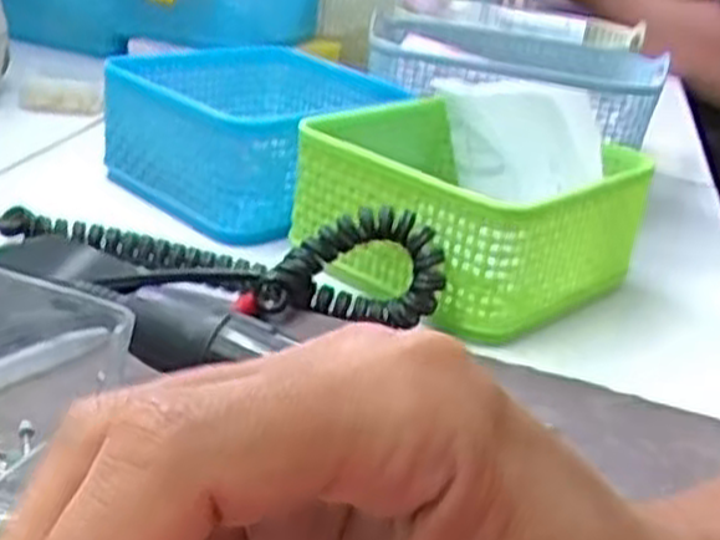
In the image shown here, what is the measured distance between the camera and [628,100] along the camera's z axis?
1.719 ft

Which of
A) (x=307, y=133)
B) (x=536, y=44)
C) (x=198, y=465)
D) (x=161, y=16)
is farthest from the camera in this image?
(x=161, y=16)

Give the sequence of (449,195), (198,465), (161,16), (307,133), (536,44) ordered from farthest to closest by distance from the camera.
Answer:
(161,16) > (536,44) > (307,133) > (449,195) > (198,465)

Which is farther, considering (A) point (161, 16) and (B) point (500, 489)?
(A) point (161, 16)

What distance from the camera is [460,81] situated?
528 mm

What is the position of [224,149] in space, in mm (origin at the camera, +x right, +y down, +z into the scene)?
(-65, -58, 476)

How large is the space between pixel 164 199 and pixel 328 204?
9.6 cm

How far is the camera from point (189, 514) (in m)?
0.126

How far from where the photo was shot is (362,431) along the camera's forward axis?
141 mm

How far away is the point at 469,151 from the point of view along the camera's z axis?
53.5 cm

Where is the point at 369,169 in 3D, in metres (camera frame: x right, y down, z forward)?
(0.004, -0.043, 0.431)

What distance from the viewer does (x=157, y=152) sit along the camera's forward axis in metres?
0.501

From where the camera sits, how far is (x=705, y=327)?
1.639 feet

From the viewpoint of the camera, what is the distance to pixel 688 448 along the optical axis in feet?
1.201

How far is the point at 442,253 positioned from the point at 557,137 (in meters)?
0.107

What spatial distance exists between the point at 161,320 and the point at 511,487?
20.8 cm

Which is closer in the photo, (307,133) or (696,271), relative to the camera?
(307,133)

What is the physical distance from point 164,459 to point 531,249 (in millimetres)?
309

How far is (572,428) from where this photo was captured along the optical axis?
361 millimetres

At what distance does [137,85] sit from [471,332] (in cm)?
21.2

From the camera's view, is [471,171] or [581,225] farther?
[471,171]

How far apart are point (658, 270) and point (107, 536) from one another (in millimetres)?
432

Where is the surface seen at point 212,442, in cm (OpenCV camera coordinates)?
(-1.9, 2.2, 12.8)
